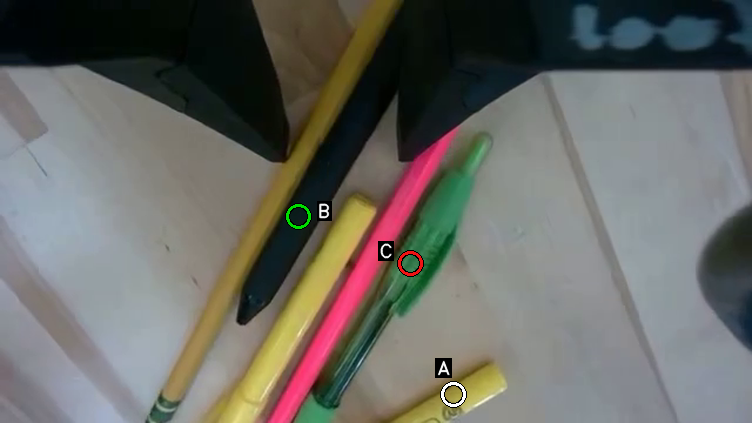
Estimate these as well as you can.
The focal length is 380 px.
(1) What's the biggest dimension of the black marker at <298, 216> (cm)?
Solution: About 8 cm.
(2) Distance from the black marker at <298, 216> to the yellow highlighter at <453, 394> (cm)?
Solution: About 7 cm.
